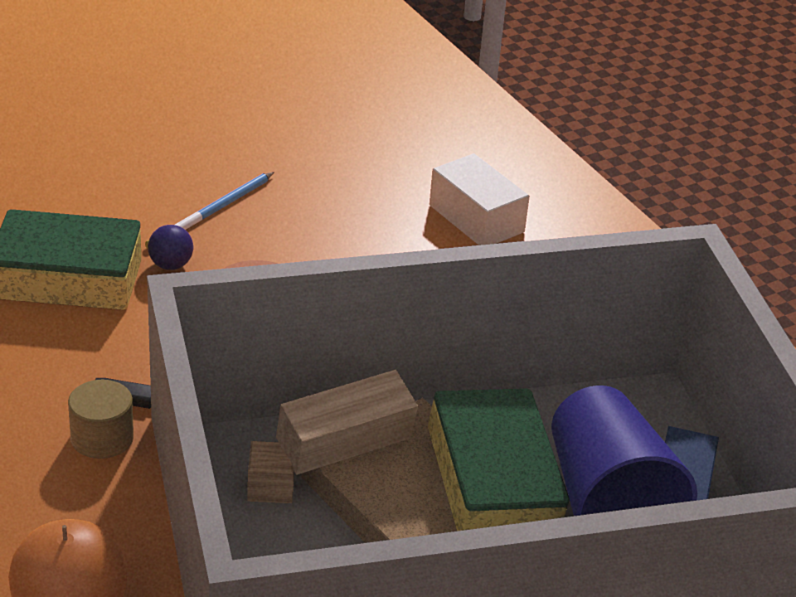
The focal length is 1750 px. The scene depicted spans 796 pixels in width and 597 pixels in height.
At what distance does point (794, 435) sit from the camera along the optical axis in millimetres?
1050

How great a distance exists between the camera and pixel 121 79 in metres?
1.492

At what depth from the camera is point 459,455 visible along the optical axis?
1058mm

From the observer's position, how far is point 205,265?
129.4 centimetres

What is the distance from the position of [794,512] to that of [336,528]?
28.7 cm

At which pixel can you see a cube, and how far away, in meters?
[269, 473], 1.084 meters

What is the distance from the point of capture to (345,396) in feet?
3.578

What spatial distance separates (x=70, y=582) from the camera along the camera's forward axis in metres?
0.973

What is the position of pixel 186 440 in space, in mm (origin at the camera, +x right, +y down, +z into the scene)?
(-117, 79, 971)

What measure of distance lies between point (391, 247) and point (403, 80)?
0.803 ft

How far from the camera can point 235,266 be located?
126.5 cm

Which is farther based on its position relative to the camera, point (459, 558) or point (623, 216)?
point (623, 216)

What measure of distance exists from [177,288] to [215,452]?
12.1 centimetres

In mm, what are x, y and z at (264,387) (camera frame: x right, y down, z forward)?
(-88, 59, 1147)

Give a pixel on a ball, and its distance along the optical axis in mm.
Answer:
(170,247), 1265 mm

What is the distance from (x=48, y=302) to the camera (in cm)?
124.4

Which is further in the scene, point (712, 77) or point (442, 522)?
point (712, 77)

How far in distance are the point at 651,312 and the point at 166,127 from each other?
18.36 inches

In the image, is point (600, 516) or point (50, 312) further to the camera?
point (50, 312)
